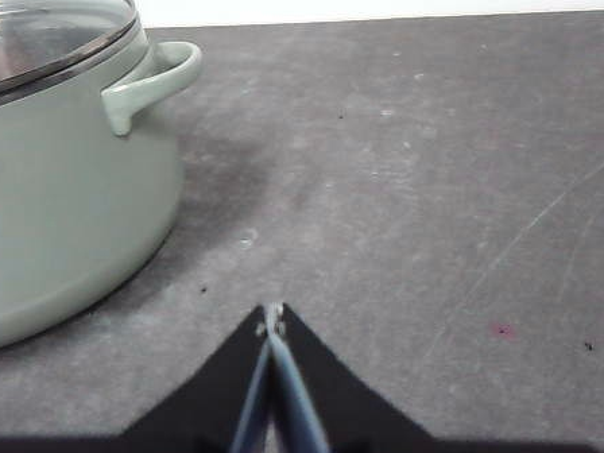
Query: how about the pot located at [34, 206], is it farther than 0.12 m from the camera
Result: yes
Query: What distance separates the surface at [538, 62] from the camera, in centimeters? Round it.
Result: 58 cm
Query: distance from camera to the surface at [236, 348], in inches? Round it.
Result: 4 in
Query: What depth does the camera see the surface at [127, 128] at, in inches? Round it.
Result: 12 in
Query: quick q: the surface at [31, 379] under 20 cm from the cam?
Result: no
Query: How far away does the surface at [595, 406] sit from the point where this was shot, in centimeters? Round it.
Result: 26 cm
